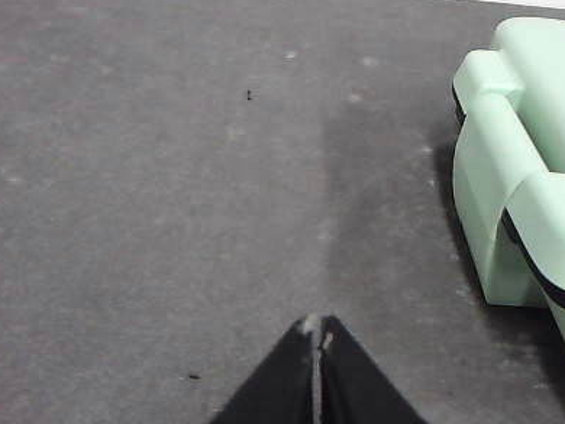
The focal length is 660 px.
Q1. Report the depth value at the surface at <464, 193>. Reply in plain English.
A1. The photo places the surface at <464, 193> at a depth of 33 cm.

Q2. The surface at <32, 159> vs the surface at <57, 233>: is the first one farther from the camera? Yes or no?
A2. yes

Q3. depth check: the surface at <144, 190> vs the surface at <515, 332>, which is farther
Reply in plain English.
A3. In this photo, of the surface at <144, 190> and the surface at <515, 332>, the more distant one is the surface at <144, 190>.

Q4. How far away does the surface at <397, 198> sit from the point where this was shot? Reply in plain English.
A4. The range from the camera to the surface at <397, 198> is 37 cm.

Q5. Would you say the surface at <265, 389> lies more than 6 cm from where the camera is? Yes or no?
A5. yes

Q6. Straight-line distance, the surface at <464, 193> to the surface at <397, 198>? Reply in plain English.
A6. A straight line from the surface at <464, 193> to the surface at <397, 198> would be 5 cm long.

